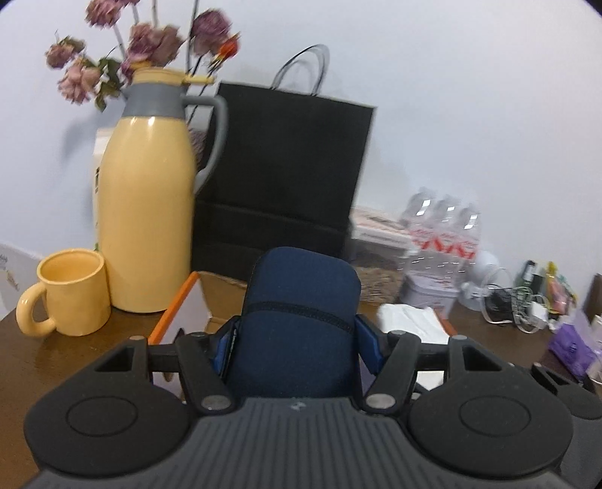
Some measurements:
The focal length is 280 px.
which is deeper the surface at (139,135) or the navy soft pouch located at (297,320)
surface at (139,135)
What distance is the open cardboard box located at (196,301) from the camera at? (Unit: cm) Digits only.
31.5
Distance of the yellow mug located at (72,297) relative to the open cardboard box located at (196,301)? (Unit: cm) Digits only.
15.5
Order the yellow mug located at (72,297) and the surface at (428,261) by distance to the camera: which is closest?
yellow mug located at (72,297)
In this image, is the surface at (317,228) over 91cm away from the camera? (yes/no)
no
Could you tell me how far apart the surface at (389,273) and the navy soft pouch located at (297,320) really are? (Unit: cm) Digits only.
36.8
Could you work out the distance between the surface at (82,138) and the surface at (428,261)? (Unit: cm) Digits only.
84.9
